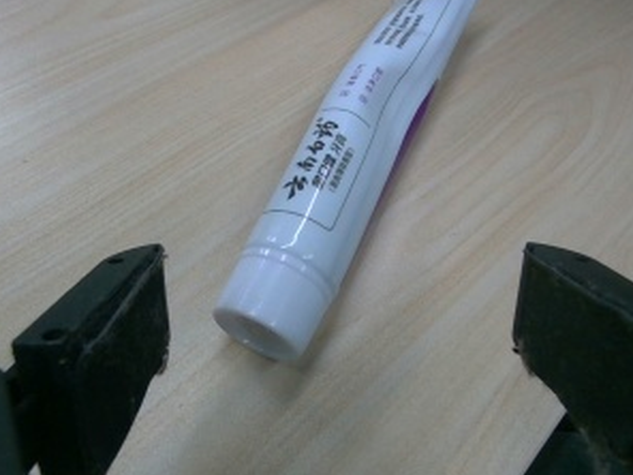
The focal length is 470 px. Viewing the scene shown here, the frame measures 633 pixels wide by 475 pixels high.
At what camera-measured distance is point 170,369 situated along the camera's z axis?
0.130 meters

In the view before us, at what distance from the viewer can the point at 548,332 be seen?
87 millimetres

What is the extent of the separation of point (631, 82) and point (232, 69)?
7.34 inches

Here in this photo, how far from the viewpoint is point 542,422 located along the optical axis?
0.435 feet

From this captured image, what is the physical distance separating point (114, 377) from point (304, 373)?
7.4 centimetres

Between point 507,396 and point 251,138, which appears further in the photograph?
point 251,138

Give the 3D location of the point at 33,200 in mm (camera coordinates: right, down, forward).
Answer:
(-97, -13, 156)

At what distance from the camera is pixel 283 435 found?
124 mm

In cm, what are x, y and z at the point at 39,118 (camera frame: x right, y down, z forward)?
(-10.7, -4.6, 17.6)

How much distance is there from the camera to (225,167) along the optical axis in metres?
0.171

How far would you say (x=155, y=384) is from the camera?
5.06 inches

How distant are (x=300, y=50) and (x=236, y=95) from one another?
4.2cm

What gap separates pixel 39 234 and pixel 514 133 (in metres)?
0.184

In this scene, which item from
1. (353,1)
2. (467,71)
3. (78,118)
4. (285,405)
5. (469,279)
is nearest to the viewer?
(285,405)

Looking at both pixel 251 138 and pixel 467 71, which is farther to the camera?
pixel 467 71

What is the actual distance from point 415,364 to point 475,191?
0.073 metres

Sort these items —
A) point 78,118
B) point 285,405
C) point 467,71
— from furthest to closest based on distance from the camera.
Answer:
point 467,71, point 78,118, point 285,405

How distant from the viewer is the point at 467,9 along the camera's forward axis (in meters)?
0.197

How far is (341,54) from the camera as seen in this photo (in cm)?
21.2

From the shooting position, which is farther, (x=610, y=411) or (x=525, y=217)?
(x=525, y=217)

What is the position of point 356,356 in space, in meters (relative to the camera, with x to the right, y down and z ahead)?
(0.012, 0.035, 0.138)

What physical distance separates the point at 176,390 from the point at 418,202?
0.338ft

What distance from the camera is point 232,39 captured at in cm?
21.1
